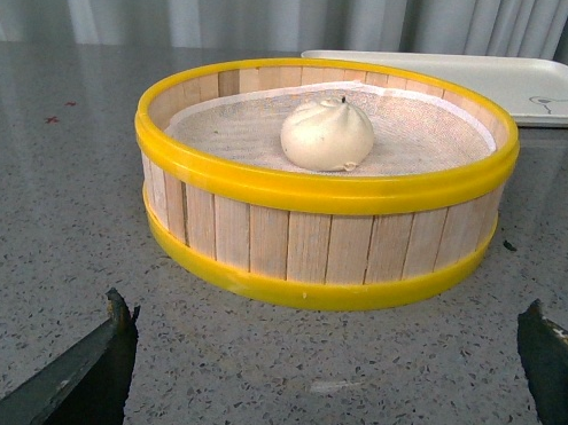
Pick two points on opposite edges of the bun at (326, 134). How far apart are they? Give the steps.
True size ≈ 5.9 cm
Edges: (280, 139), (373, 130)
Size in the image = √((373 − 280)² + (139 − 130)²) = 93 px
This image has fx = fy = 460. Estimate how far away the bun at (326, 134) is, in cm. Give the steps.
Distance = focal length × true size / size in the image = 460 × 5.9 / 93 = 29.2 cm
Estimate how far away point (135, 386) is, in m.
0.173
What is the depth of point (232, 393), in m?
0.171
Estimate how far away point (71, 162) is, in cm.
33.5
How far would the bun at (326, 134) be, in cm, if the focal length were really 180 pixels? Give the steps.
Distance = focal length × true size / size in the image = 180 × 5.9 / 93 = 11.4 cm
